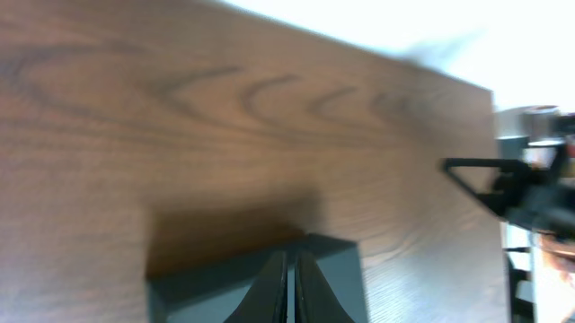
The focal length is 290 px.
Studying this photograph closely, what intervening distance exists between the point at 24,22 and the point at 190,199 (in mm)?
196

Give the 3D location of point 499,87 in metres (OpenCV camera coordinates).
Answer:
(0.555, -0.196, 0.763)

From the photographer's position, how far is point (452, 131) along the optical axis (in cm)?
65.6

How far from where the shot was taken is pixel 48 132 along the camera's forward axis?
23.3 cm

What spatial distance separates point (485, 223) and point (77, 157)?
2.824ft

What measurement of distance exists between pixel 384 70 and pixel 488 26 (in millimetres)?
179

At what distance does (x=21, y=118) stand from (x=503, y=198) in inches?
17.89

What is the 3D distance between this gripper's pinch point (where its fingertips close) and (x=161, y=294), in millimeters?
186

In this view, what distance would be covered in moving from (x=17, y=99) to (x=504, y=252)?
1.052 m

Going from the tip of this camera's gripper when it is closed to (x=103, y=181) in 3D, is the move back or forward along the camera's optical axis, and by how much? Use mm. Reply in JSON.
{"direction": "forward", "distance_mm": 159}

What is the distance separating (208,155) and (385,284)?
14.48 inches

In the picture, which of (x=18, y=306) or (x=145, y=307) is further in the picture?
(x=145, y=307)

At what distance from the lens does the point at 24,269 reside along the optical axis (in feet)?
0.723

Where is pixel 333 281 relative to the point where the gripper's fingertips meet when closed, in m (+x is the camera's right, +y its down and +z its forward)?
(0.045, 0.088, 0.201)

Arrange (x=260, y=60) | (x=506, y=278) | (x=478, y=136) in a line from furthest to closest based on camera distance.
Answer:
(x=506, y=278) > (x=478, y=136) > (x=260, y=60)

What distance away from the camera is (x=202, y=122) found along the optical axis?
0.311m

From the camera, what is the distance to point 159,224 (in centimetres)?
28.0

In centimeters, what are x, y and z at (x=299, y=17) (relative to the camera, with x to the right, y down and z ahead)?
(1.3, -19.2, 38.7)

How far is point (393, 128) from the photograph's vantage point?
0.517 metres

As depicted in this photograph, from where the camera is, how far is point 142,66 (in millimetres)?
278

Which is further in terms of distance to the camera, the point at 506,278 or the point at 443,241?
the point at 506,278

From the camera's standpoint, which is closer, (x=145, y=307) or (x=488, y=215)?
(x=145, y=307)

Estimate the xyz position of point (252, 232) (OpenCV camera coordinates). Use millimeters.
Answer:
(-43, 83, 340)

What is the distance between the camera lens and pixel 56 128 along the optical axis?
236mm

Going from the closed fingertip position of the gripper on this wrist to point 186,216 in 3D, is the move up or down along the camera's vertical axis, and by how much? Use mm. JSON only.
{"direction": "down", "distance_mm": 22}

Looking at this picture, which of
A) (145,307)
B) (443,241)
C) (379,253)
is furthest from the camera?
(443,241)

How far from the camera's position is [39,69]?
0.232 metres
